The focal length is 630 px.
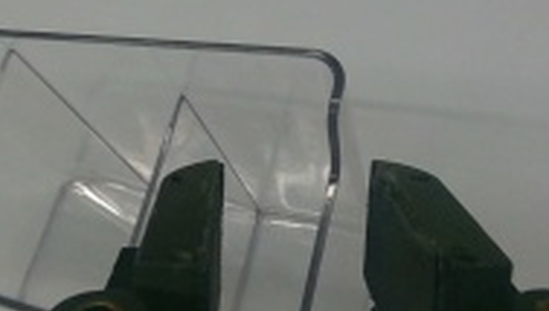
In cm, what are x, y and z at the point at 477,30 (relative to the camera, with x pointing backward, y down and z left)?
(-23.9, -4.6, -7.5)

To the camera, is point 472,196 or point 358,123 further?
point 358,123

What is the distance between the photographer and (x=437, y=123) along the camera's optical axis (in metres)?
0.23

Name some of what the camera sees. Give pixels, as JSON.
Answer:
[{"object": "clear divided box", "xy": [65, 178]}]

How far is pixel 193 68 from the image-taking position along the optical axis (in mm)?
263

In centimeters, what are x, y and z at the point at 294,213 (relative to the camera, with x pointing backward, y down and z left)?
(-22.3, 2.1, -0.7)

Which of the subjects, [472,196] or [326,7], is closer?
[472,196]

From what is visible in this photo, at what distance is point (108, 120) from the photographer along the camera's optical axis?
0.26 meters

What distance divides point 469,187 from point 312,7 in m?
0.10

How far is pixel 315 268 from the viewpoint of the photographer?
212 mm

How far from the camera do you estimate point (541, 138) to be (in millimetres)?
214

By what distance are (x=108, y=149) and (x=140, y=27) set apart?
0.06m

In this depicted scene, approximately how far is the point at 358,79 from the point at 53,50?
14.3 cm

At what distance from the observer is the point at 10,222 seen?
251 mm

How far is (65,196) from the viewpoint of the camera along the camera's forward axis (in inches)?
9.84

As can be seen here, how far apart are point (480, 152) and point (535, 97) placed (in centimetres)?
2.8

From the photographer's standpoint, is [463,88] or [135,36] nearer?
[463,88]

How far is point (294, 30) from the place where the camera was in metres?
0.26
